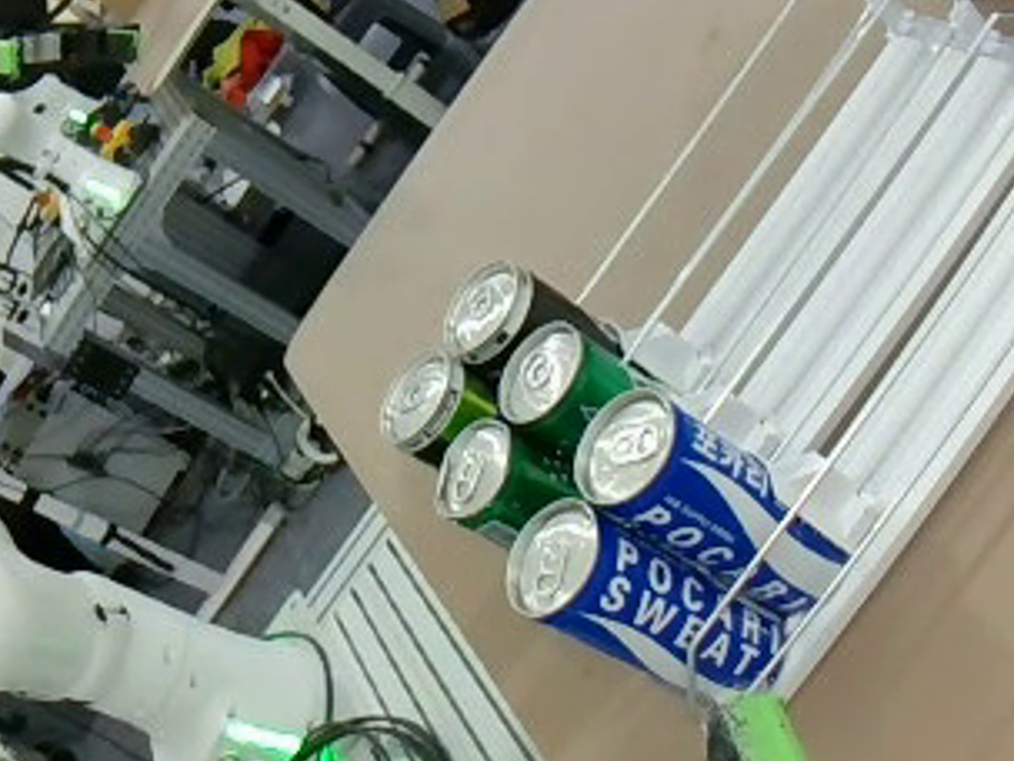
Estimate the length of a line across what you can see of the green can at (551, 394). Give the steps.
Actual size: about 5.2 cm
Endpoints: (518, 433), (594, 345)
Size in the image = sqrt((594 - 518)^2 + (433 - 345)^2) = 116 px
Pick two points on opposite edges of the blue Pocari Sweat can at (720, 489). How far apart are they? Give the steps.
Actual size: about 5.1 cm
Endpoints: (677, 554), (746, 452)
Size in the image = sqrt((746 - 677)^2 + (554 - 452)^2) = 123 px
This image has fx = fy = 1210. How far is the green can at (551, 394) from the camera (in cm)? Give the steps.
Distance from the camera = focal length * actual size / size in the image = 1210 * 5.2 / 116 = 54.2 cm
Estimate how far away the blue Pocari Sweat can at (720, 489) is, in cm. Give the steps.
Distance from the camera = focal length * actual size / size in the image = 1210 * 5.1 / 123 = 50.2 cm
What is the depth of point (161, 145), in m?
2.47
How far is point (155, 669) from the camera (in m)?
0.98
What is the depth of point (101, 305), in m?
2.84
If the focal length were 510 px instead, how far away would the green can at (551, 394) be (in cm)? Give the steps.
Distance from the camera = focal length * actual size / size in the image = 510 * 5.2 / 116 = 22.9 cm
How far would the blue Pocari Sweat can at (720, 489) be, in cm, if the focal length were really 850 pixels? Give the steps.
Distance from the camera = focal length * actual size / size in the image = 850 * 5.1 / 123 = 35.2 cm
